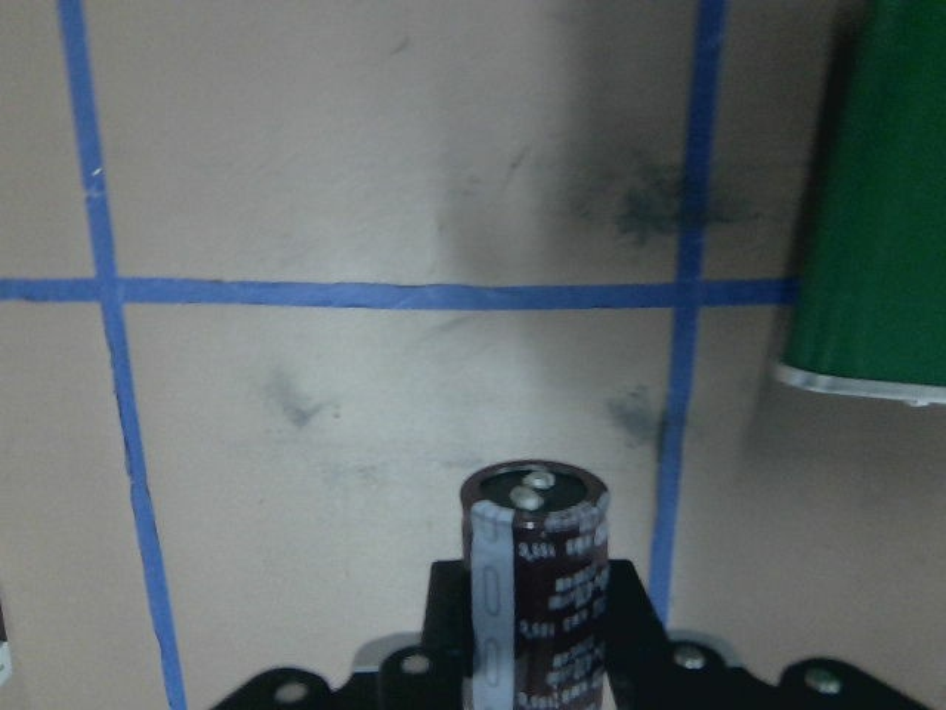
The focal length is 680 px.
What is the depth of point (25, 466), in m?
0.318
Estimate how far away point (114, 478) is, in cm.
31.7
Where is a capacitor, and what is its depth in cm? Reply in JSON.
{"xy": [534, 514], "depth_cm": 12.6}
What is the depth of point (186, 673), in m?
0.348
